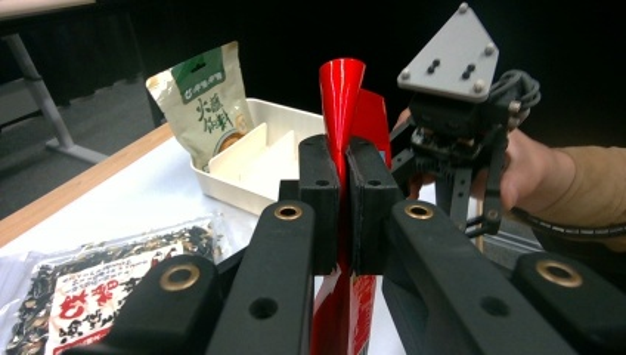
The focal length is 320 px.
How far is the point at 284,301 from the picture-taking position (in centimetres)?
5.1

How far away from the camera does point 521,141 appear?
23.9cm

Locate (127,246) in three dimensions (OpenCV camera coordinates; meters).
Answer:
(-0.205, 0.077, 0.355)

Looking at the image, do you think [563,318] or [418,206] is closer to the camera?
[563,318]

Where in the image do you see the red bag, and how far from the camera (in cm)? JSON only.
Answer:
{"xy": [346, 96], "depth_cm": 10.2}

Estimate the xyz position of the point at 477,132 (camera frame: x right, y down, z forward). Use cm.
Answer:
(11.2, -3.0, 21.5)

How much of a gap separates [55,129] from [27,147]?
30.8 cm

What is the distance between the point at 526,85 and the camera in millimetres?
194

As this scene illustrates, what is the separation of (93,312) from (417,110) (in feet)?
1.072

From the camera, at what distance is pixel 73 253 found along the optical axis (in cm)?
34.5

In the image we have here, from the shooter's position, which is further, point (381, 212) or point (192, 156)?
point (192, 156)

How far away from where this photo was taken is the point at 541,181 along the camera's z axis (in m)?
0.250

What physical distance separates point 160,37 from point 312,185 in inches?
58.15

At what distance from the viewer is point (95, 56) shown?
2098 millimetres

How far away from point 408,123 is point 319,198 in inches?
7.58

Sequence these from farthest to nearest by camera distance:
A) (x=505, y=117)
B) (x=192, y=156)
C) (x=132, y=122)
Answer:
(x=132, y=122) → (x=192, y=156) → (x=505, y=117)

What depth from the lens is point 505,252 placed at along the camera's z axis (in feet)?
4.037

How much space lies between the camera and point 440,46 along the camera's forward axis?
0.207 m
